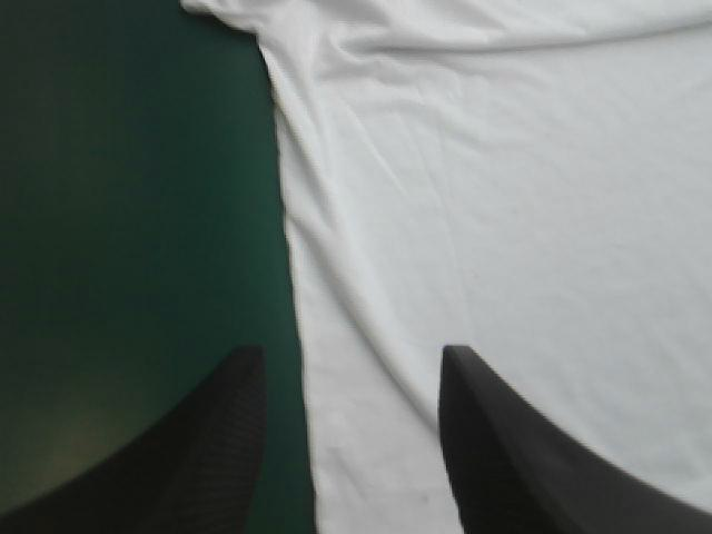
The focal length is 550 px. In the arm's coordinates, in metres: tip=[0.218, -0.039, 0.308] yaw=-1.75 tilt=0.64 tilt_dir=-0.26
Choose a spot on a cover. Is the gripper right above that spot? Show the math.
Cover: pixel (378, 200)
Going straight down, the gripper lands at: (333, 390)
Offset right in the picture ~ 0.031 m
Offset up in the picture ~ 0.120 m
Picture right, in the arm's axes = (cos(yaw), sin(yaw)) = (cos(-1.75), sin(-1.75)) = (-0.178, -0.984)
Picture up, in the arm's axes = (-sin(yaw), cos(yaw)) = (0.984, -0.178)
Move = offset right * picture right + offset up * picture up = 0.031 * (-0.178, -0.984) + 0.120 * (0.984, -0.178) = (0.113, -0.052) m
Goal = tip + move = (0.218, -0.039) + (0.113, -0.052) = (0.331, -0.091) m
Distance to move = sqrt(0.113**2 + (-0.052)**2) = 0.124 m
Lined up (within 0.02 m)? 0.124 >= 0.02, so no
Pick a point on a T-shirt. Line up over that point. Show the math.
T-shirt: pixel (501, 223)
Going straight down, the gripper lands at: (333, 390)
Offset right in the picture ~ 0.116 m
Offset up in the picture ~ 0.107 m
Picture right, in the arm's axes = (cos(yaw), sin(yaw)) = (cos(-1.75), sin(-1.75)) = (-0.178, -0.984)
Picture up, in the arm's axes = (-sin(yaw), cos(yaw)) = (0.984, -0.178)
Move = offset right * picture right + offset up * picture up = 0.116 * (-0.178, -0.984) + 0.107 * (0.984, -0.178) = (0.085, -0.133) m
Goal = tip + move = (0.218, -0.039) + (0.085, -0.133) = (0.303, -0.172) m
Distance to move = sqrt(0.085**2 + (-0.133)**2) = 0.158 m
Lined up before the move (within 0.02 m)? 0.158 >= 0.02, so no
